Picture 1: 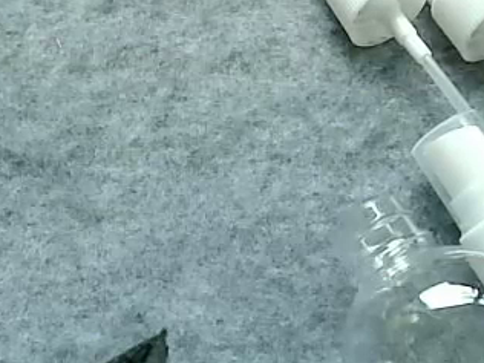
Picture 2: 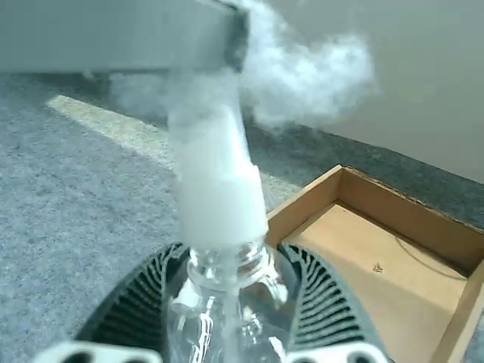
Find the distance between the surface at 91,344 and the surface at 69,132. About 41.8 cm
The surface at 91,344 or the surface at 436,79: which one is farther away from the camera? The surface at 436,79
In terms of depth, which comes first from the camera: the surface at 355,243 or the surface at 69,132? The surface at 355,243
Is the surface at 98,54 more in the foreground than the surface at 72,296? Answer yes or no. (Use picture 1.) No
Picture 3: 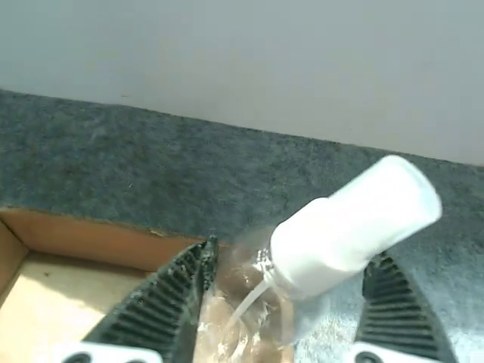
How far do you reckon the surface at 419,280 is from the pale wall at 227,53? About 19.6 cm
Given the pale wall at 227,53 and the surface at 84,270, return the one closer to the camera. The surface at 84,270
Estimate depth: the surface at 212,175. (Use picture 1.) About 21.2 cm
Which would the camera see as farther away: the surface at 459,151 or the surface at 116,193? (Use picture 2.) The surface at 459,151
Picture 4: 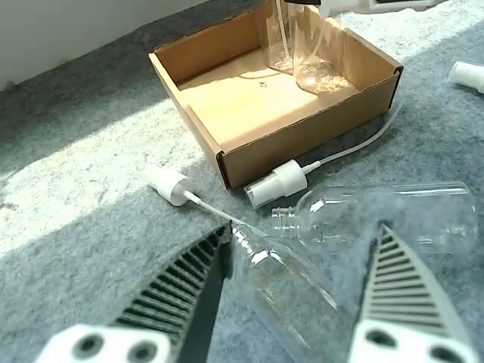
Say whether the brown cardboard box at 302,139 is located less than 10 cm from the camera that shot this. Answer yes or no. No
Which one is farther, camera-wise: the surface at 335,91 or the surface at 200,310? The surface at 335,91
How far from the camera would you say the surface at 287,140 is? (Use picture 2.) About 46.5 cm
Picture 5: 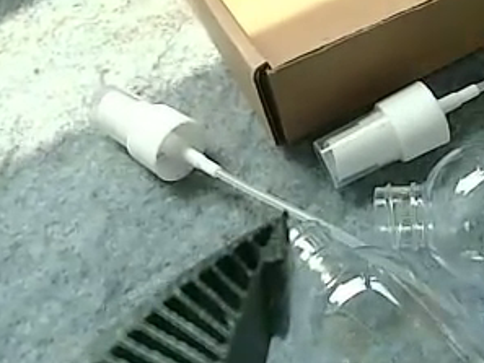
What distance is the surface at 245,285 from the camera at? About 12.0 cm
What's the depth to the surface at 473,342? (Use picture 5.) About 20.9 cm
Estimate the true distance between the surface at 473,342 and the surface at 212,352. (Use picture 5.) About 12.8 cm
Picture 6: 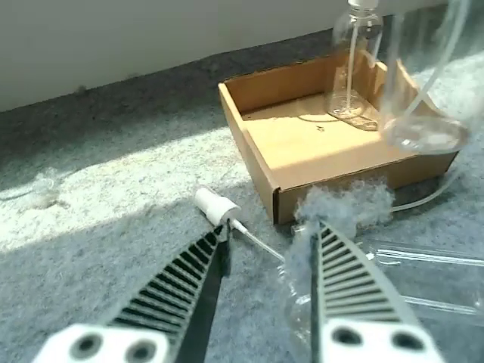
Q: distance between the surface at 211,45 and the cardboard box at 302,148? About 21.1 cm
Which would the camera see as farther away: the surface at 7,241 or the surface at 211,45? The surface at 211,45
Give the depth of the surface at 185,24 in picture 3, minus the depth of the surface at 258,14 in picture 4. -9.0 cm
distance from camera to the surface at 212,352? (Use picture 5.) About 10.5 cm
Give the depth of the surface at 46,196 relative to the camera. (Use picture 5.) About 27.2 cm
